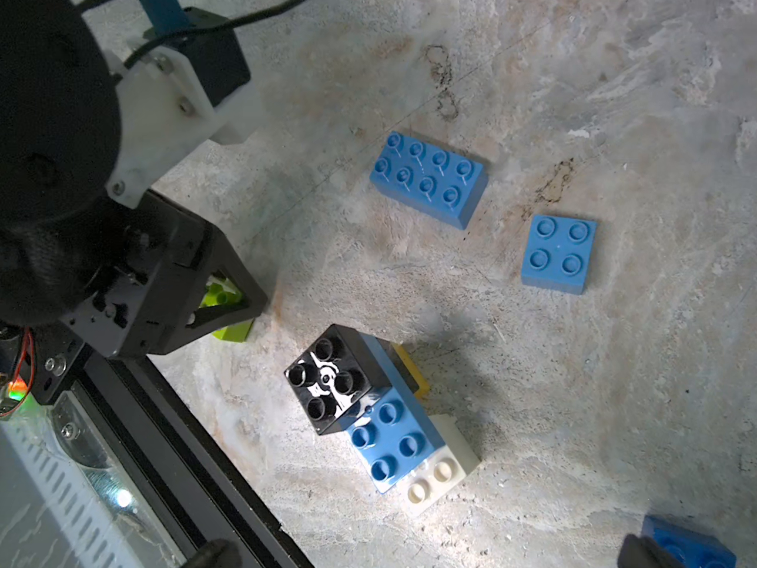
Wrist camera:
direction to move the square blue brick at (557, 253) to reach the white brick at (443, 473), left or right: left
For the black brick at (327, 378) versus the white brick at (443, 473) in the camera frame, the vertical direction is up.
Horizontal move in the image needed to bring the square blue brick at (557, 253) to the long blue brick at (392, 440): left.
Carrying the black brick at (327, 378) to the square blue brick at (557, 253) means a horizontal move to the right in the frame.
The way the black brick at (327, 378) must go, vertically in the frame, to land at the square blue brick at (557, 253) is up.
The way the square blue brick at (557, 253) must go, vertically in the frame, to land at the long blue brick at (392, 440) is down.
